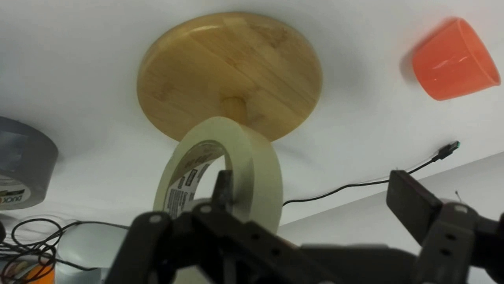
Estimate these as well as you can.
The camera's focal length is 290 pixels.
the orange cup at (453, 63) z distance from camera: 22.2 centimetres
breadth of the orange cup at (453, 63): 6.2 centimetres
the gray duct tape at (39, 161) compared to the black plug at (444, 151), nearer: the gray duct tape
distance the gray duct tape at (39, 161) to the black plug at (444, 151): 51.1 centimetres
